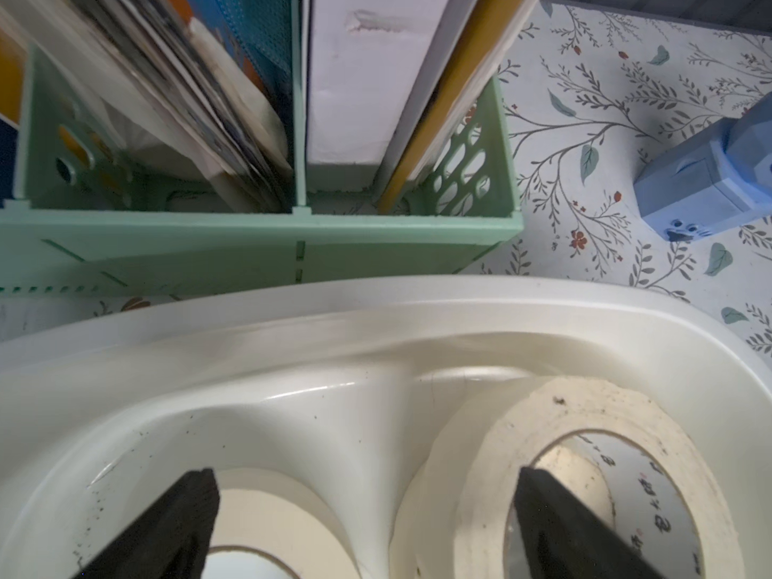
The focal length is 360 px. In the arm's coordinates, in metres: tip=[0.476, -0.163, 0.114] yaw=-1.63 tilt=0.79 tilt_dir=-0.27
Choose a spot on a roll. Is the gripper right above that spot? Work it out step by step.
Roll: at (275, 519)
Going straight down, the gripper lands at: (325, 446)
Gap right in the picture ≈ -0.023 m
Gap up in the picture ≈ -0.021 m
Picture right, in the arm's axes = (cos(yaw), sin(yaw)) = (cos(-1.63), sin(-1.63)) = (-0.059, -0.998)
Picture up, in the arm's axes = (-sin(yaw), cos(yaw)) = (0.998, -0.059)
Move = gap right × picture right + gap up × picture up = -0.023 × (-0.059, -0.998) + (-0.021) × (0.998, -0.059) = (-0.020, 0.024) m
New position = tip + move = (0.476, -0.163) + (-0.020, 0.024) = (0.456, -0.139) m
Distance to move = √((-0.020)² + 0.024²) = 0.031 m
Lined up (within 0.02 m)? 0.031 ≥ 0.02, so no
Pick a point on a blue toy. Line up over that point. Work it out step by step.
Blue toy: at (765, 159)
Going straight down, the gripper lands at: (325, 446)
Gap right in the picture ≈ 0.229 m
Gap up in the picture ≈ 0.138 m
Picture right, in the arm's axes = (cos(yaw), sin(yaw)) = (cos(-1.63), sin(-1.63)) = (-0.059, -0.998)
Picture up, in the arm's axes = (-sin(yaw), cos(yaw)) = (0.998, -0.059)
Move = gap right × picture right + gap up × picture up = 0.229 × (-0.059, -0.998) + 0.138 × (0.998, -0.059) = (0.124, -0.237) m
New position = tip + move = (0.476, -0.163) + (0.124, -0.237) = (0.600, -0.400) m
Distance to move = √(0.124² + (-0.237)²) = 0.267 m
Lined up already (within 0.02 m)? 0.267 ≥ 0.02, so no
